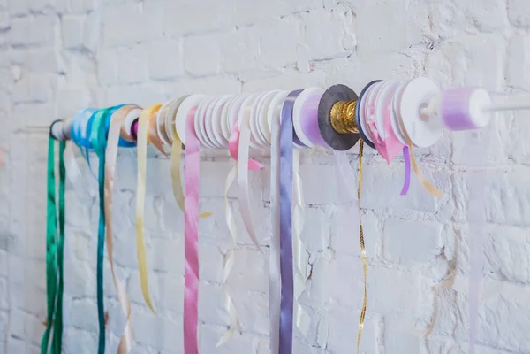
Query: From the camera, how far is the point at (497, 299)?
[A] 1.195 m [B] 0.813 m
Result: [B]
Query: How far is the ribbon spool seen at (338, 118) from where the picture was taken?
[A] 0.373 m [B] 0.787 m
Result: [B]
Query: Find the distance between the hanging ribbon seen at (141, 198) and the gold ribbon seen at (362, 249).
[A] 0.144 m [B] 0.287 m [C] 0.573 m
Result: [B]
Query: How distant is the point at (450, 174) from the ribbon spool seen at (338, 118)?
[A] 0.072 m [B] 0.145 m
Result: [B]
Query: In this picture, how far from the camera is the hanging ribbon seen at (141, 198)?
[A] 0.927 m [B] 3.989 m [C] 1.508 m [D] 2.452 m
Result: [A]
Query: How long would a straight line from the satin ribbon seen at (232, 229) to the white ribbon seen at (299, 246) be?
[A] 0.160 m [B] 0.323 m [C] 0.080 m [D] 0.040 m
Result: [C]
